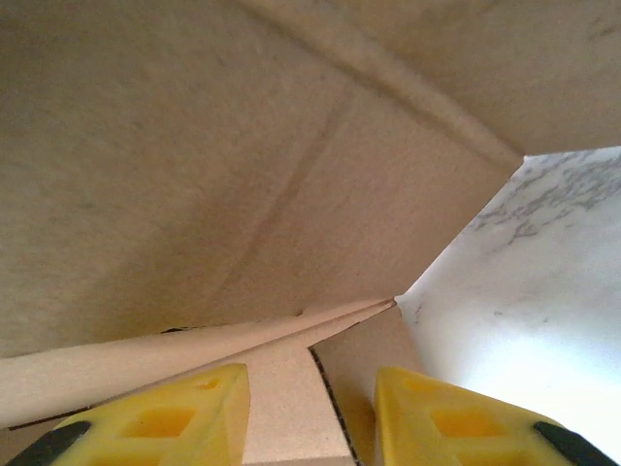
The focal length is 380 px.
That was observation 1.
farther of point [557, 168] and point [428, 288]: Point [428, 288]
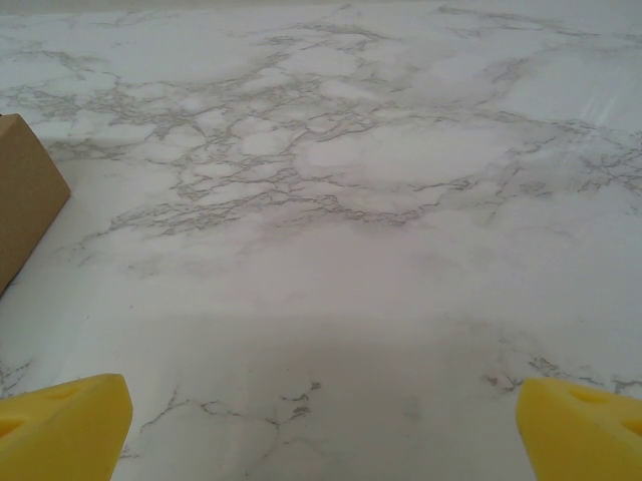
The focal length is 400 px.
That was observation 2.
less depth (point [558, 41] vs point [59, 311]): Point [59, 311]
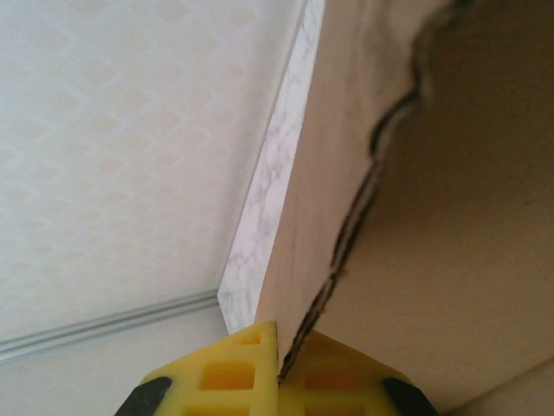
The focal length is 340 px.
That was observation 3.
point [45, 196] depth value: 42.4 cm
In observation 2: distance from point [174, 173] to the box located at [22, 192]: 7.2 cm
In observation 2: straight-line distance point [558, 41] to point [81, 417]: 37.2 cm
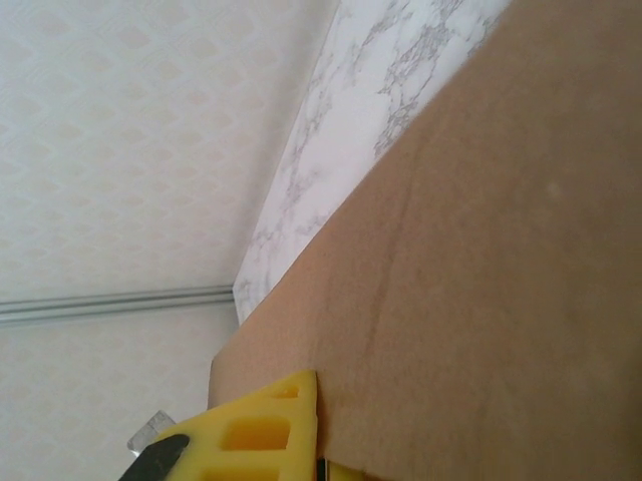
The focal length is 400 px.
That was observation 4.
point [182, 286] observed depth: 84.3 cm
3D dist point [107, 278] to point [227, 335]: 26.9 cm
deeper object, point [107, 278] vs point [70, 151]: Point [107, 278]
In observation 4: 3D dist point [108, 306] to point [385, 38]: 72.1 cm
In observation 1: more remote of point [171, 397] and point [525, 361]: Point [525, 361]
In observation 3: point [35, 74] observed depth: 31.0 cm
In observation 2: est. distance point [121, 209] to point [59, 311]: 6.1 cm
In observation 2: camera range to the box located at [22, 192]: 18.5 cm
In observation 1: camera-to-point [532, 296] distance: 10.6 cm
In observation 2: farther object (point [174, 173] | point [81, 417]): Point [174, 173]
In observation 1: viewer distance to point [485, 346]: 11.4 cm
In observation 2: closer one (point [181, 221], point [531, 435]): Point [531, 435]
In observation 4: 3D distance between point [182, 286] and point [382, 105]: 64.4 cm
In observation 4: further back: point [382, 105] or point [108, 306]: Point [108, 306]
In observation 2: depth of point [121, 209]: 21.1 cm
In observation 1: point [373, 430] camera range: 9.1 cm
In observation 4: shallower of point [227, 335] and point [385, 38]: Point [385, 38]
